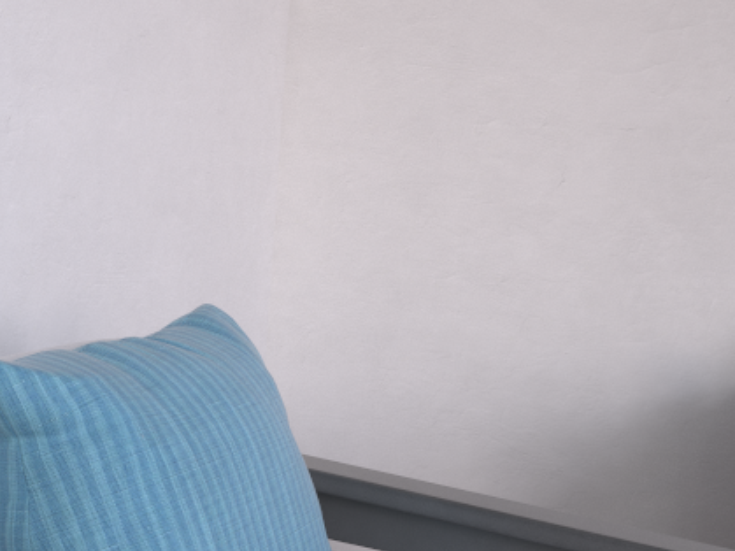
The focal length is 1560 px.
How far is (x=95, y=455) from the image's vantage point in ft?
4.29

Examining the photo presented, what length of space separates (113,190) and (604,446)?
1192mm

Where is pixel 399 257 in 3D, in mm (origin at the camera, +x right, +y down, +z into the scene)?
(61, -37, 3069)

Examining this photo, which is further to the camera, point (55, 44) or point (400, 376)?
point (400, 376)

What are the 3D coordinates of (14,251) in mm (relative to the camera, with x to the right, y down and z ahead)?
(-450, -30, 1963)

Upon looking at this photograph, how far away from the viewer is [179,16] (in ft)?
8.11

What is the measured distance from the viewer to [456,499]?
69.4 inches

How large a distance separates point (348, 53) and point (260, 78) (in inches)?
8.6

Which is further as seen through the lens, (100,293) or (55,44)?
(100,293)

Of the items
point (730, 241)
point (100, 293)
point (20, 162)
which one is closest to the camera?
point (20, 162)

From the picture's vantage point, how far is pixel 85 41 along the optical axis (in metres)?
2.11

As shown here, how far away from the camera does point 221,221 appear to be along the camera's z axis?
2785 millimetres

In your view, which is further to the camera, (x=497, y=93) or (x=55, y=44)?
(x=497, y=93)

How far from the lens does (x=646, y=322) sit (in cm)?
297

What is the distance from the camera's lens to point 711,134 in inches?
115

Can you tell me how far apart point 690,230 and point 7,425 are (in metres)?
1.90

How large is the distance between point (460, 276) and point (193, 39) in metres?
0.79

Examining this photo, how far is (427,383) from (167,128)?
2.85 ft

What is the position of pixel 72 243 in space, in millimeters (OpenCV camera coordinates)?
(-409, -45, 2141)

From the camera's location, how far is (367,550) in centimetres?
313

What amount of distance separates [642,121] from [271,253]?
2.52ft

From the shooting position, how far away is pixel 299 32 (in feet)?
10.1

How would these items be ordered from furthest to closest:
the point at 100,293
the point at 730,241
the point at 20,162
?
the point at 730,241
the point at 100,293
the point at 20,162
